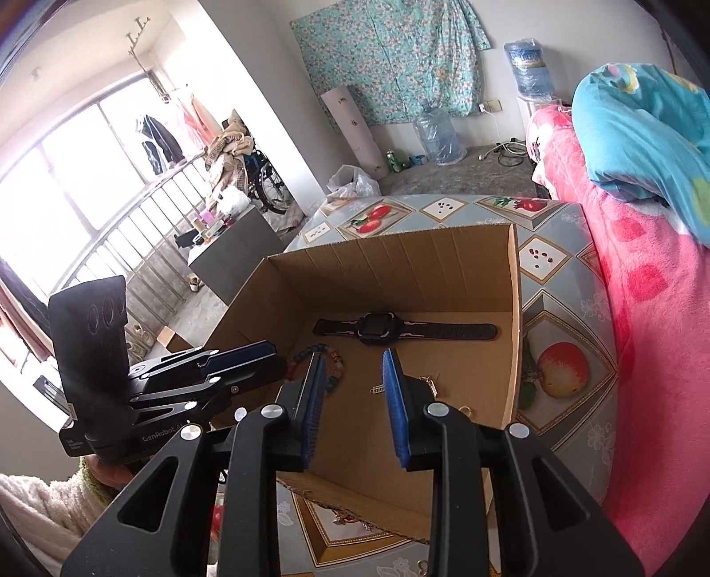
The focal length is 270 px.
Depth reading at the point at 250,72? Approximately 123.6 centimeters
Say whether the point at 485,260 sits closer to the lens than the point at 319,373 does. Answer yes or no. No
Find which of the point at 419,201 and the point at 525,132 lies farther from the camera. The point at 525,132
